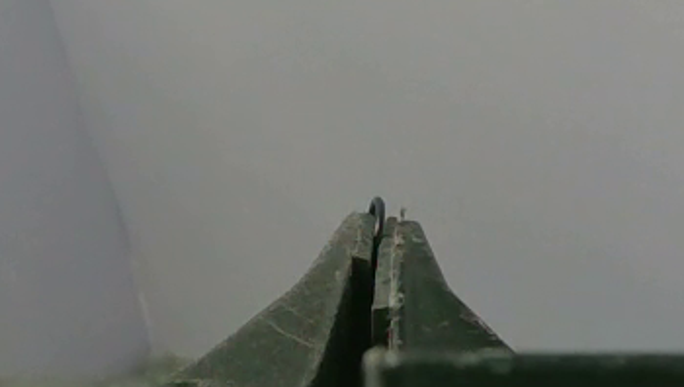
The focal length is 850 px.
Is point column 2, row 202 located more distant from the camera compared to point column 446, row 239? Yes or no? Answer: yes
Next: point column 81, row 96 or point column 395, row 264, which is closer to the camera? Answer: Point column 395, row 264 is in front.
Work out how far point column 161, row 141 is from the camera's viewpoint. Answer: 38.5 inches, roughly.
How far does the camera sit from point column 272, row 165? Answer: 35.2 inches or so.
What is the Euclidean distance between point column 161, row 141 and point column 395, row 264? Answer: Around 35.0 inches, point to point.
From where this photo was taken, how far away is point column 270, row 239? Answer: Maybe 37.6 inches.
